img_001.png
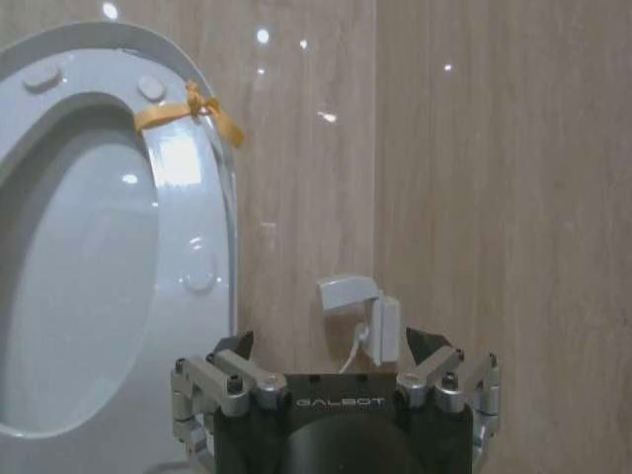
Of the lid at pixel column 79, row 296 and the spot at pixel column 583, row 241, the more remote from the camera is the lid at pixel column 79, row 296.
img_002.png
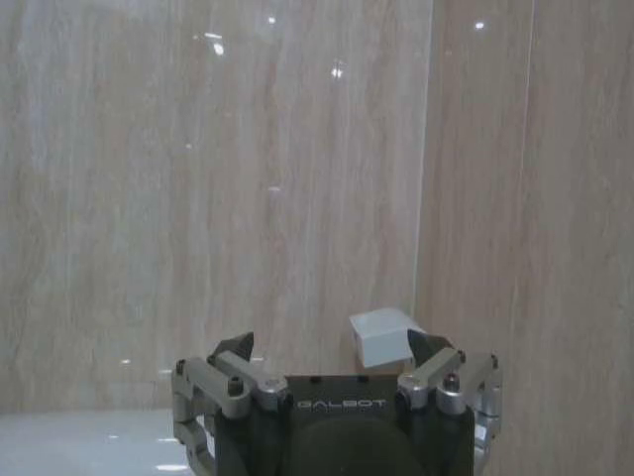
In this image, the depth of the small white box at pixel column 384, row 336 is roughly 476mm.
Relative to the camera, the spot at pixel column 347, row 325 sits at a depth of 535mm.
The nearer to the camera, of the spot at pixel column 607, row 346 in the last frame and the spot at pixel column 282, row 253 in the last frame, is the spot at pixel column 607, row 346 in the last frame.
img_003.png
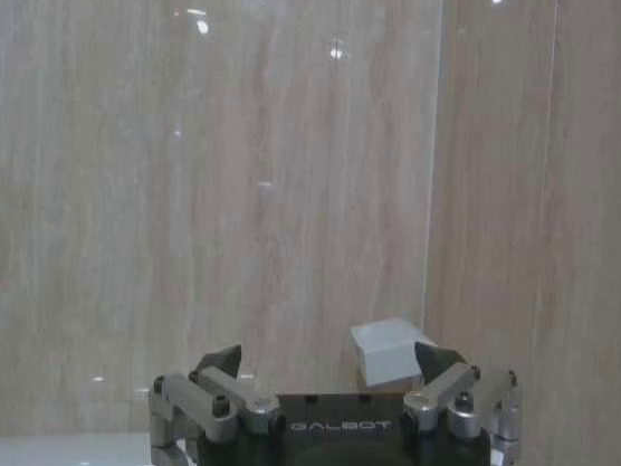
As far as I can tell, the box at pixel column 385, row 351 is 468mm from the camera.
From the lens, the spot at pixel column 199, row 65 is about 537mm away.
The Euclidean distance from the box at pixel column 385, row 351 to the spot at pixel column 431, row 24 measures 397mm.
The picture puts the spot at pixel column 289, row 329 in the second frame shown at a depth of 521mm.
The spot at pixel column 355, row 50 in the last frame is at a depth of 568mm.
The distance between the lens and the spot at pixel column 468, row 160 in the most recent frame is 546mm.
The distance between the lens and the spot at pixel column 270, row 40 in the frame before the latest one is 545mm.
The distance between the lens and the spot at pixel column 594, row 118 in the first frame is 265mm.
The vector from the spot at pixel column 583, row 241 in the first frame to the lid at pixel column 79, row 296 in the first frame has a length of 519mm.
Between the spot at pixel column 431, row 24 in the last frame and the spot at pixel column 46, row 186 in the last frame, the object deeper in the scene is the spot at pixel column 431, row 24 in the last frame.
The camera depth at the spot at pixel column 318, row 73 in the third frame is 558mm.
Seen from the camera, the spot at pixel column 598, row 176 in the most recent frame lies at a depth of 330mm.
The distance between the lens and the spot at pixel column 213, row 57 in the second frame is 529mm.
